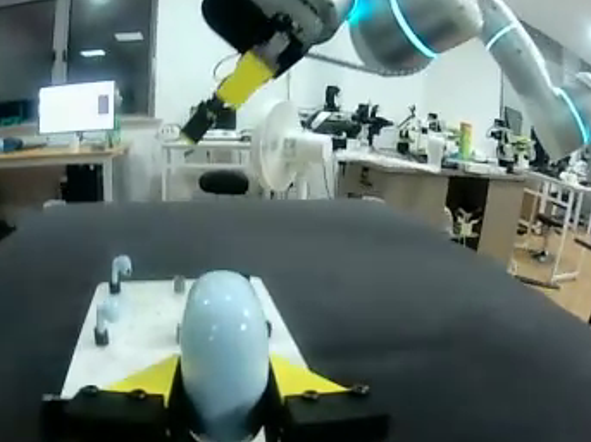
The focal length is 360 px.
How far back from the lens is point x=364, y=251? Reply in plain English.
The photo places point x=364, y=251 at a depth of 46.6 centimeters.
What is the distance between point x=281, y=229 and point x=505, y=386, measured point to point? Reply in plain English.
Taking depth into account, point x=281, y=229 and point x=505, y=386 are 38.0 centimeters apart.
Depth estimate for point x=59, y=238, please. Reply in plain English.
Along the camera's viewing axis, point x=59, y=238 is 41.9 centimeters out.
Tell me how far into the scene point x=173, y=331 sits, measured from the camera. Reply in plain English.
Point x=173, y=331 appears at a camera distance of 25.0 centimeters.
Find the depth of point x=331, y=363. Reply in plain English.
Point x=331, y=363 sits 24.0 centimeters from the camera.
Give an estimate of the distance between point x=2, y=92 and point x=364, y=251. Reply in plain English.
A straight line from point x=2, y=92 to point x=364, y=251 would be 313.2 centimeters long.
